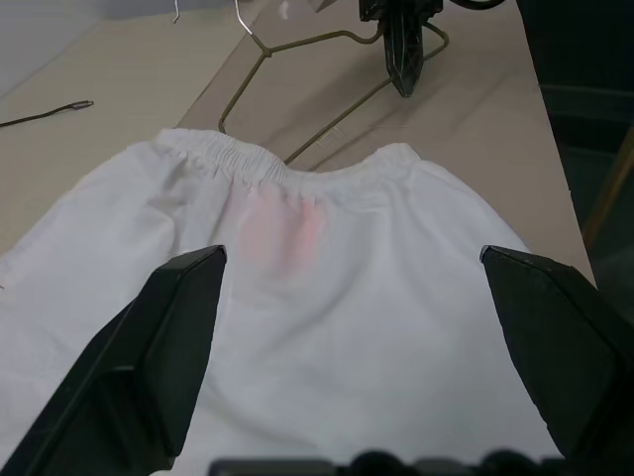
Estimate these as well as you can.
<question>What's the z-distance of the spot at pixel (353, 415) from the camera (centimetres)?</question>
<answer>20.2 cm</answer>
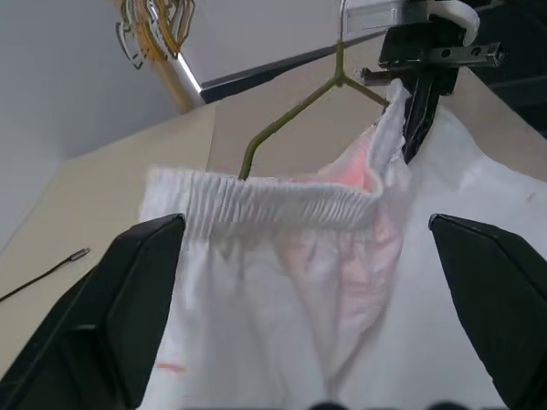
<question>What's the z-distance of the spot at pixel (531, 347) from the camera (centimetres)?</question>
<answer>6.5 cm</answer>
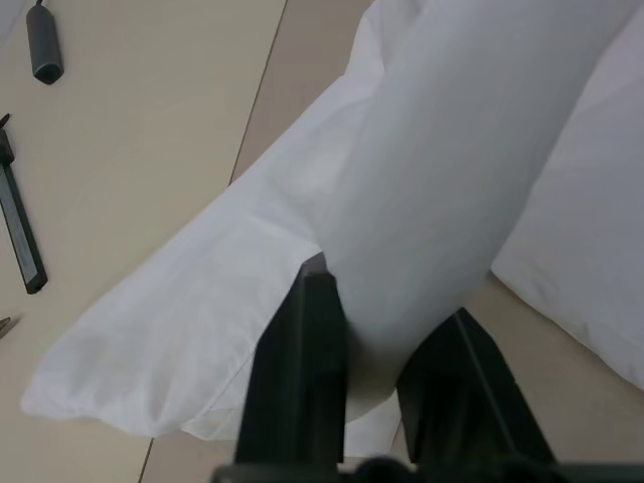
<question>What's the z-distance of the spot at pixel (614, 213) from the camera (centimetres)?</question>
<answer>14.8 cm</answer>
